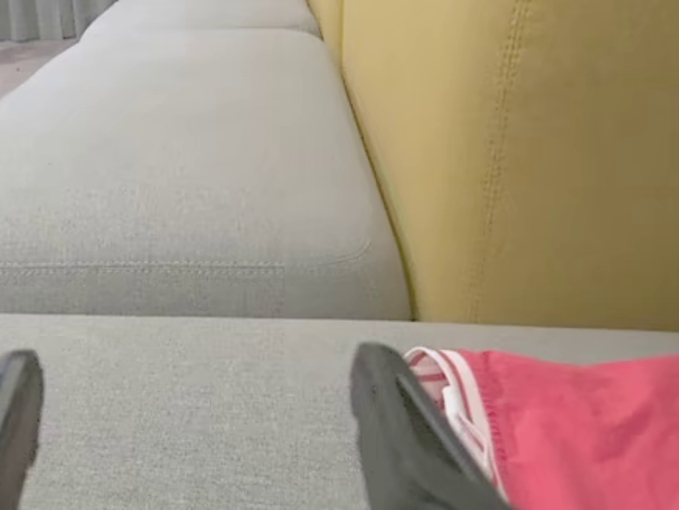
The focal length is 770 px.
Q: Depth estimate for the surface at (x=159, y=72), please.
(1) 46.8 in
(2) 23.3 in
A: 1
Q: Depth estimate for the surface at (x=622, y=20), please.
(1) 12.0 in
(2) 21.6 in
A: 2
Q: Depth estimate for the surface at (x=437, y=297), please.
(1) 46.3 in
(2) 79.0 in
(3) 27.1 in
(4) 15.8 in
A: 3
